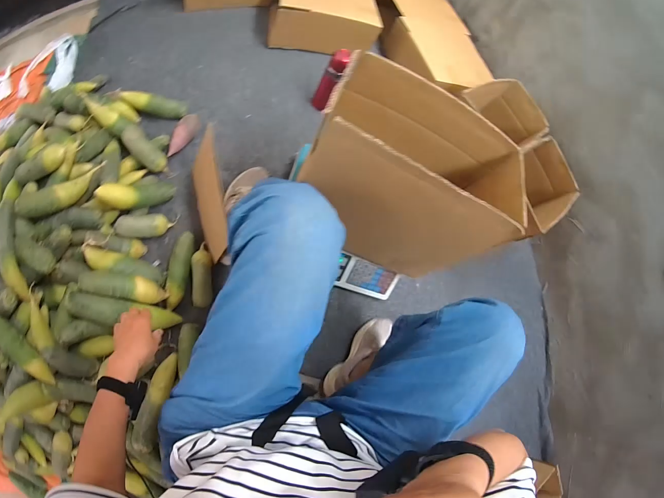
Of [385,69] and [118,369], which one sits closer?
[118,369]

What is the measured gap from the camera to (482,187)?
0.579m

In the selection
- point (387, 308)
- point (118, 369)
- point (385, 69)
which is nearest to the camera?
point (118, 369)

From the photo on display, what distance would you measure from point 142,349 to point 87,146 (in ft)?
1.810

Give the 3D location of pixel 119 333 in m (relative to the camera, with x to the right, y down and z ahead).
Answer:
(-0.339, 0.129, 0.403)

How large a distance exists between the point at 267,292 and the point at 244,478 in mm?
184

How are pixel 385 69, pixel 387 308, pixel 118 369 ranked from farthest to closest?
pixel 387 308 → pixel 385 69 → pixel 118 369

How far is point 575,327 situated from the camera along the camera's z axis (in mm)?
783

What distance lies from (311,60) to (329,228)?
841 millimetres

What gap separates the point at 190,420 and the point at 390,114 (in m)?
0.585

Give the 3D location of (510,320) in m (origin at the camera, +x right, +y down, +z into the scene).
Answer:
(0.234, 0.090, 0.356)

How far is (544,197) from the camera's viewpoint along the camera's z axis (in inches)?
30.88

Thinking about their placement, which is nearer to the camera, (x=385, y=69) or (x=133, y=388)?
(x=133, y=388)

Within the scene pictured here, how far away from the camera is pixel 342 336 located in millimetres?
763

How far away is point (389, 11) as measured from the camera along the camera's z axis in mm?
885

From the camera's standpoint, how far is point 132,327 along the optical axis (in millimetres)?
420

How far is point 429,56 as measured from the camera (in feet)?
2.771

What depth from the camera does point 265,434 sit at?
0.312 m

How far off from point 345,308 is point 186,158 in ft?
1.868

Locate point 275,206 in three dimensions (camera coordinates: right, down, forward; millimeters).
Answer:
(-59, -45, 325)

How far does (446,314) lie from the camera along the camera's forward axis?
0.411 m

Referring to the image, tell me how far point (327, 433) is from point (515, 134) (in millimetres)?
947

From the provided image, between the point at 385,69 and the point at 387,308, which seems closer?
the point at 385,69
